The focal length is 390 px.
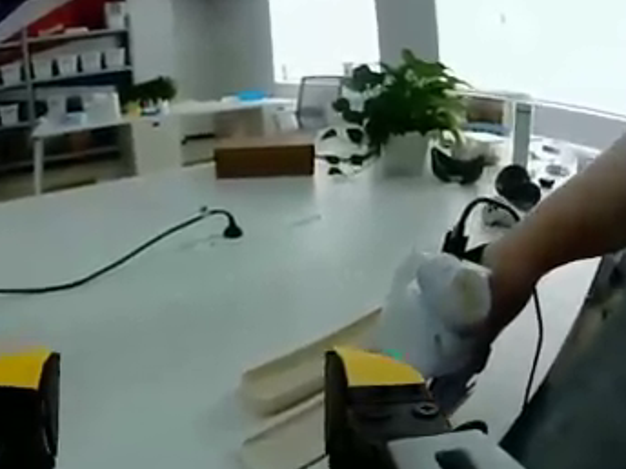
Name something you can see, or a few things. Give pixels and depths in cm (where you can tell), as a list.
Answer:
- plant [413,100]: 108.4 cm
- black cable [93,273]

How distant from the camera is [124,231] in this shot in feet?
2.496

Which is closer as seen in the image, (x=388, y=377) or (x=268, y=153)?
(x=388, y=377)

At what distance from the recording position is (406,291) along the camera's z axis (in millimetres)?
234

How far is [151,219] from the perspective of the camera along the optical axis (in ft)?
2.727

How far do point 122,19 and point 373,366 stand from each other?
634.2cm

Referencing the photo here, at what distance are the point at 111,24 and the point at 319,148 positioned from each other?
17.714 ft

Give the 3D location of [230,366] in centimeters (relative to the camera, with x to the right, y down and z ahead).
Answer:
(-8.9, 15.6, 42.6)

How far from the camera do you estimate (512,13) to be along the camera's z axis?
222.2 centimetres

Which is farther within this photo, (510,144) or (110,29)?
(110,29)

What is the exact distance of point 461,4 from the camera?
2509mm

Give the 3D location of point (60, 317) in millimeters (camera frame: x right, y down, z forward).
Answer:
(-353, 134, 463)

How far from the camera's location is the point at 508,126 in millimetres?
1878

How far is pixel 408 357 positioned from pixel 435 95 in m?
1.036

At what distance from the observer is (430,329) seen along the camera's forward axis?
220 mm

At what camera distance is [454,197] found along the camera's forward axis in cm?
98.5

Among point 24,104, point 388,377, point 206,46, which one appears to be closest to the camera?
point 388,377

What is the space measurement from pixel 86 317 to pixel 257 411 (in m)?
0.294
